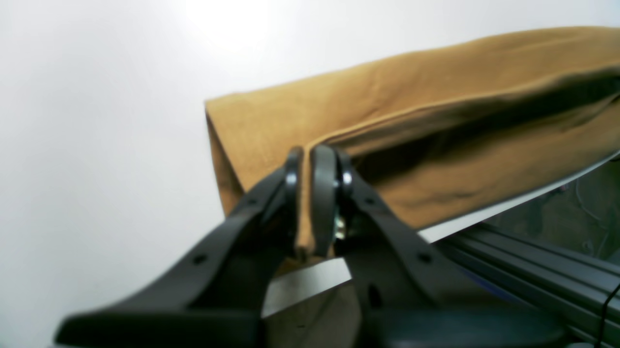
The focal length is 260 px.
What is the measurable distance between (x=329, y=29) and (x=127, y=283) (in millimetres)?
211

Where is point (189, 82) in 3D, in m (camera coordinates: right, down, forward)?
(-0.076, -0.057, 0.159)

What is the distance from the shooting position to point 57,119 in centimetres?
14.5

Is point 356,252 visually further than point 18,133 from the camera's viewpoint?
No

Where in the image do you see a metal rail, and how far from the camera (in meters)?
(532, 270), 0.288 meters

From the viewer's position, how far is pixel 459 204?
0.660 feet

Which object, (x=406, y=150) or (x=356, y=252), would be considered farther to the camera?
(x=406, y=150)

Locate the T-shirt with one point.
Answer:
[411, 111]

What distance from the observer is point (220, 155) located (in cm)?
16.7

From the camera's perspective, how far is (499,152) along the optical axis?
20.1 centimetres

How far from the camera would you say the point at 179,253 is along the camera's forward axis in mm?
171

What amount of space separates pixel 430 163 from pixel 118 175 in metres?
0.20

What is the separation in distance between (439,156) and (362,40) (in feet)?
0.32

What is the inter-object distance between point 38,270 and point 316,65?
212 millimetres

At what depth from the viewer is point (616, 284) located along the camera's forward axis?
25.5 centimetres

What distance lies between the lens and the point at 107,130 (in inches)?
5.98

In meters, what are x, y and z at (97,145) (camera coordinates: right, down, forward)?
(-0.127, -0.018, 0.152)

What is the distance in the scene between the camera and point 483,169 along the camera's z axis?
199 millimetres

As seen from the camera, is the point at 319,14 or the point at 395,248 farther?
the point at 319,14
